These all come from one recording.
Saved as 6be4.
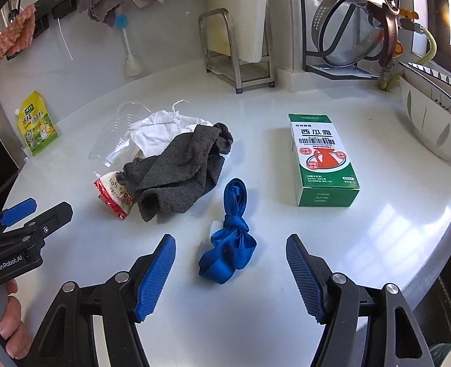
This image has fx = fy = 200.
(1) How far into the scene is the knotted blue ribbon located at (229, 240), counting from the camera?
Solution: About 12.7 cm from the camera.
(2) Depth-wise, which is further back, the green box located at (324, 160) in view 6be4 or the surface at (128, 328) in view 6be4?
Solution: The green box located at (324, 160) in view 6be4 lies farther out.
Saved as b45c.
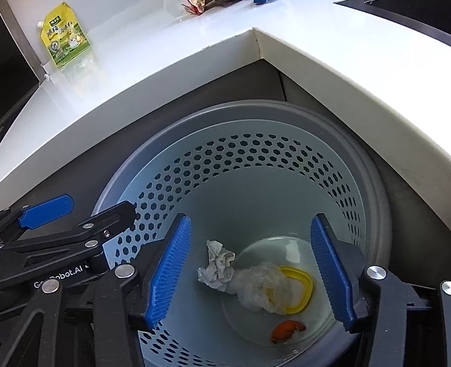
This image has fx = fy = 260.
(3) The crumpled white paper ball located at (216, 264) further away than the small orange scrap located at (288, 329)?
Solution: yep
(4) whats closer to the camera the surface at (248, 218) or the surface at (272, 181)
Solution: That's the surface at (272, 181).
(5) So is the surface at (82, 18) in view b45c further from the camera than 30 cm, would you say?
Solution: yep
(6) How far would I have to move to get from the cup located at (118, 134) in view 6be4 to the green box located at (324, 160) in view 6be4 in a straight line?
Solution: 22.4 cm
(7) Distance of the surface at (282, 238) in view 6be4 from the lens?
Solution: Its depth is about 14.4 cm.
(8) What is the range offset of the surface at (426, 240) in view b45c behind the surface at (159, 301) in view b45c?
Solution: Just about 4.4 cm.
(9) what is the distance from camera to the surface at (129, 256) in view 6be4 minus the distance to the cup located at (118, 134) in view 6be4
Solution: Close to -5.8 cm.
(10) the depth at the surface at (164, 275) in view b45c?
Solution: The depth is 8.7 cm.
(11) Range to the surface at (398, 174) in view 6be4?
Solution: About 16.5 cm.
